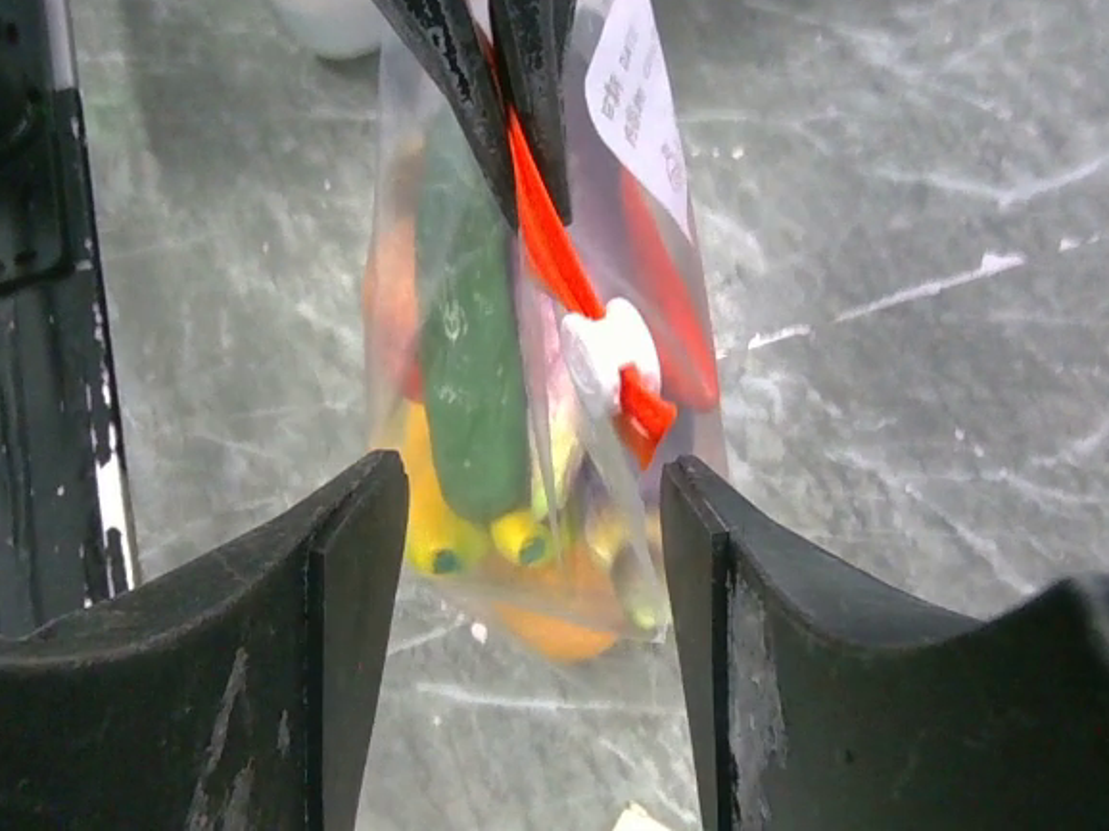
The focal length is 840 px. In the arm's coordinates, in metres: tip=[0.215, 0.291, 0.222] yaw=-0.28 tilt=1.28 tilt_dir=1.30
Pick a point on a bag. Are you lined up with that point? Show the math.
Bag: pixel (534, 471)
Spot straight below the gripper: (549, 568)
Error right in the picture ~ -0.004 m
Error up in the picture ~ 0.025 m
Picture right, in the arm's axes = (cos(yaw), sin(yaw)) = (cos(-0.28), sin(-0.28)) = (0.961, -0.276)
Picture up, in the arm's axes = (-sin(yaw), cos(yaw)) = (0.276, 0.961)
Move = error right * picture right + error up * picture up = -0.004 * (0.961, -0.276) + 0.025 * (0.276, 0.961) = (0.003, 0.025) m
Goal = tip + move = (0.215, 0.291) + (0.003, 0.025) = (0.218, 0.316) m
Length of the move = sqrt(0.003**2 + 0.025**2) = 0.025 m
Lined up (within 0.02 m)? 0.025 >= 0.02, so no
